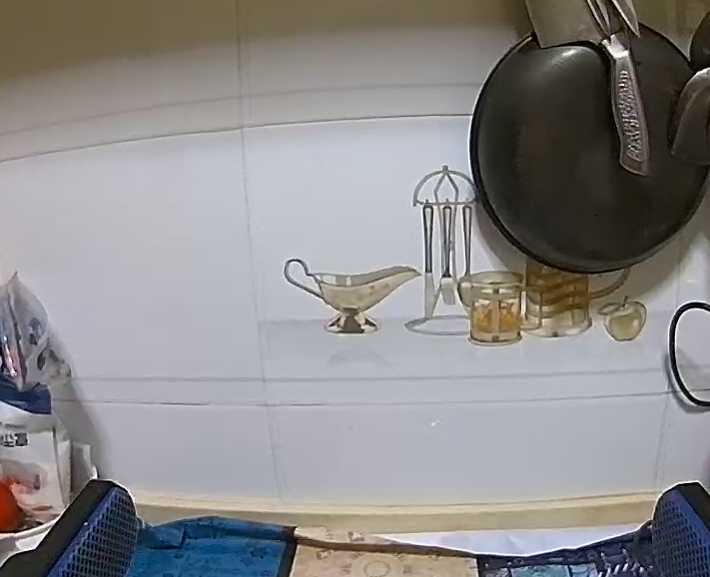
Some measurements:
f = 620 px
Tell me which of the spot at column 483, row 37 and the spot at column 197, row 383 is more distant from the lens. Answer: spot at column 197, row 383
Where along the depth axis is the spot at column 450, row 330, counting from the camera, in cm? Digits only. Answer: 62.6
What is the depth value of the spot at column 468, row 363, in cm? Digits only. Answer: 63.2
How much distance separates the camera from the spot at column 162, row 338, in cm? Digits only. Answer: 66.1
